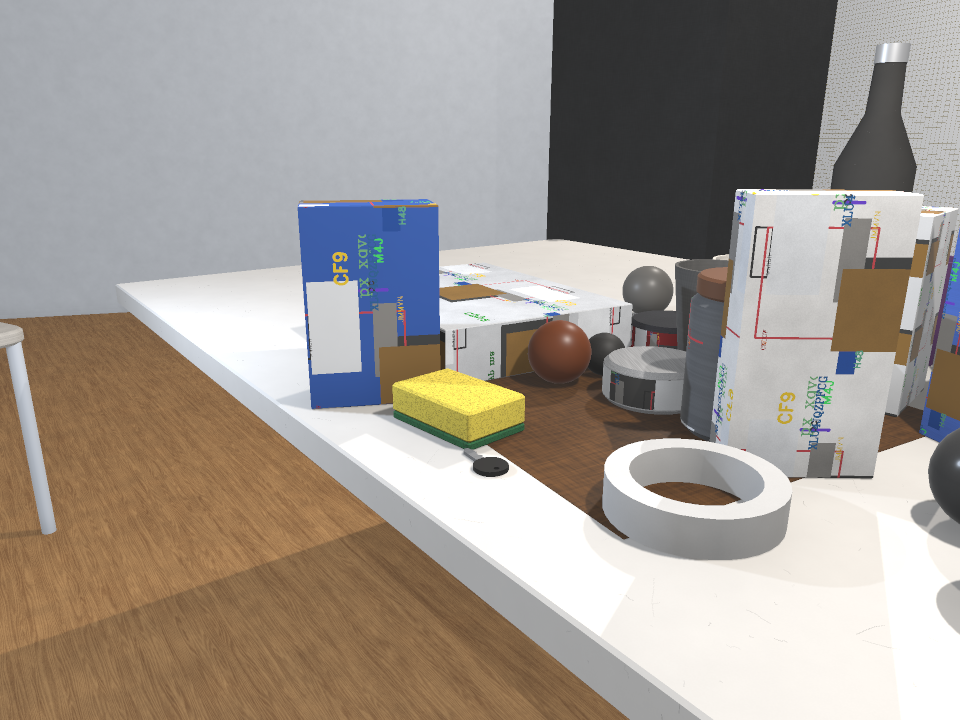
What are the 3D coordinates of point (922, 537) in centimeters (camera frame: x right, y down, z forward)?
(24.6, 9.9, 40.1)

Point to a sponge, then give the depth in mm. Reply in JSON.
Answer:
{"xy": [459, 408], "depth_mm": 508}

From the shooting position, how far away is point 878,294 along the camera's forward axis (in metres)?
0.43

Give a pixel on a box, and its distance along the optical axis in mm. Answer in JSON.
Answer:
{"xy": [369, 297], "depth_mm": 569}

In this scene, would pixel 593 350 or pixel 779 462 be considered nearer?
pixel 779 462

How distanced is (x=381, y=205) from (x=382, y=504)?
0.23m

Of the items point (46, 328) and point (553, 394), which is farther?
point (46, 328)

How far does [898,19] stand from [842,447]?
12.928ft

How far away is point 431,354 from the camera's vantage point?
593mm

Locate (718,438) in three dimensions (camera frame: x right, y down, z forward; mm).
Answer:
(160, 53, 484)

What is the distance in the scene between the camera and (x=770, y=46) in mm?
1679

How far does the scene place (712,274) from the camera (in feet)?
1.69

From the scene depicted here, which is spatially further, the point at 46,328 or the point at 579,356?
the point at 46,328

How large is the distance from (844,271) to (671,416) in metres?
0.19

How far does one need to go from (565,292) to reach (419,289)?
24.5 cm

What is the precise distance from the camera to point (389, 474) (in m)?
0.47

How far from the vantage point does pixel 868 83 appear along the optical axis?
3.72 m

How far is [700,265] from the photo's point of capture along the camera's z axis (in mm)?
678

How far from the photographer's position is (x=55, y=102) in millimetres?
3259
